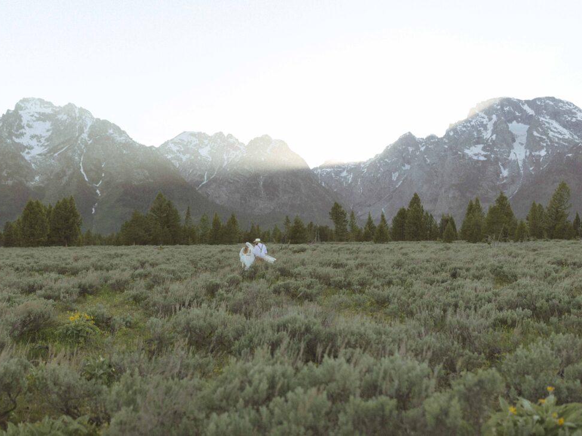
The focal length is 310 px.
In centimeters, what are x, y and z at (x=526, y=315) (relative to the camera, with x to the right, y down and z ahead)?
(434, 181, 564)

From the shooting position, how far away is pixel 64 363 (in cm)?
375

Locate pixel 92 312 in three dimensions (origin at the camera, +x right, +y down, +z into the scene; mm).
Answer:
(-4138, 1980, 6560)

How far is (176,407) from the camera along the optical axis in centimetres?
256

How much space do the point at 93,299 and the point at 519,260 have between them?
16.5 m

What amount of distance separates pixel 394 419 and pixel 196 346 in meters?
3.56

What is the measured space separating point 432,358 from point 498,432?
1.31 m

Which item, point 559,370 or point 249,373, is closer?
point 249,373

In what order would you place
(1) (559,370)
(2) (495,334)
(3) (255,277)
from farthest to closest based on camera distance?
(3) (255,277) > (2) (495,334) > (1) (559,370)

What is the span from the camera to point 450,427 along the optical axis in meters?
2.20

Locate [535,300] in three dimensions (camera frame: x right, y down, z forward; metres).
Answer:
(5.24, 1.79, 6.56)

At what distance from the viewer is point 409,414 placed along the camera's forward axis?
2.27 meters

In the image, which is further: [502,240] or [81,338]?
[502,240]

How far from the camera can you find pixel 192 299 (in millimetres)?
7692

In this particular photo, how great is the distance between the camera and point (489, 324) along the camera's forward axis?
5.23 metres

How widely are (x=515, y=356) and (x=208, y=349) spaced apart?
418 cm

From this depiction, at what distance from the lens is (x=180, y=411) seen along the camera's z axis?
2.58m

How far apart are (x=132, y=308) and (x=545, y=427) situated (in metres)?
7.97

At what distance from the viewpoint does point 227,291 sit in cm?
867

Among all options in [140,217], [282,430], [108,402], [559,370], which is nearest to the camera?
[282,430]

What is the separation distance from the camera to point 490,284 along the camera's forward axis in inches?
327

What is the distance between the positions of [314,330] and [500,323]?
11.9ft

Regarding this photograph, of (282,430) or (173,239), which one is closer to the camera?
(282,430)
